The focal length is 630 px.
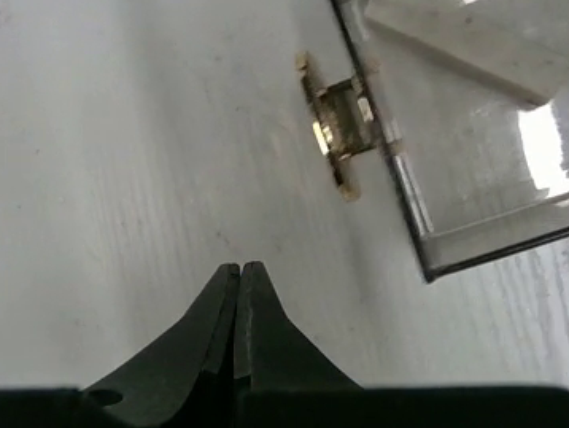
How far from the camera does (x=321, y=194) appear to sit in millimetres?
199

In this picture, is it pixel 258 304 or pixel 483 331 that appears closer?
pixel 258 304

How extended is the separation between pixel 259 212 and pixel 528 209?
82 mm

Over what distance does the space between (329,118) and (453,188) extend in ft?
0.197

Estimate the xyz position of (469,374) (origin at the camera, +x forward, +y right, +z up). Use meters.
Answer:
(0.193, 0.056, -0.049)

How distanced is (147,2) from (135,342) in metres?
0.115

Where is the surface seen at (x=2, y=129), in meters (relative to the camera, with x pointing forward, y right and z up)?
(0.221, -0.101, 0.030)

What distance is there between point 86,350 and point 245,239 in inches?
2.76

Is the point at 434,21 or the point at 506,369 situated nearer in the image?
the point at 434,21

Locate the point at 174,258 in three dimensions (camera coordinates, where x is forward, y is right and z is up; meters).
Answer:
(0.210, -0.037, -0.015)

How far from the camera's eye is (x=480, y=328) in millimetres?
192

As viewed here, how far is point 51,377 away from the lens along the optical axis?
22.1 centimetres

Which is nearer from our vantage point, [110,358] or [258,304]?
[258,304]

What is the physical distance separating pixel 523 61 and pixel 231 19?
92mm

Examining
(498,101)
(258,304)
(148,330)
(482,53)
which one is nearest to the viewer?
(258,304)

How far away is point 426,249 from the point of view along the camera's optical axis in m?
0.193

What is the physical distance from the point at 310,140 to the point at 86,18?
0.089m

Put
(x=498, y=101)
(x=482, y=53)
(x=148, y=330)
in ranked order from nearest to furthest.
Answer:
(x=482, y=53), (x=498, y=101), (x=148, y=330)

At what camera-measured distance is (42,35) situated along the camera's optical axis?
8.50 inches

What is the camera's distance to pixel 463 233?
19.1 cm

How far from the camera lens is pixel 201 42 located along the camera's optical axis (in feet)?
0.671

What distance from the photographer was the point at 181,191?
208 mm

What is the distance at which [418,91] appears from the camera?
7.54 inches
